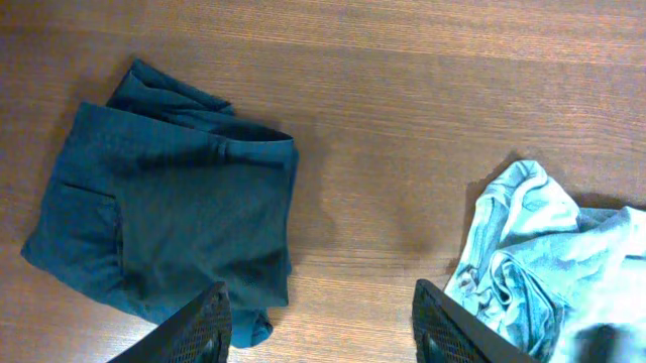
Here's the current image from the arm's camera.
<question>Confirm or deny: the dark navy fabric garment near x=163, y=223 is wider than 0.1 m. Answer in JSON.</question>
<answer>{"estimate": true}</answer>
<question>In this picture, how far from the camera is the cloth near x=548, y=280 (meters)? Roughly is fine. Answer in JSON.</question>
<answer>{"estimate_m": 0.37}</answer>
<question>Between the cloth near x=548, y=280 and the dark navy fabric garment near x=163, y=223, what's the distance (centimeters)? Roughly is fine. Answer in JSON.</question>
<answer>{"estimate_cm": 42}</answer>
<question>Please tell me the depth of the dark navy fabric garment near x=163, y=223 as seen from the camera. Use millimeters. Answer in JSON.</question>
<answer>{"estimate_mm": 318}</answer>
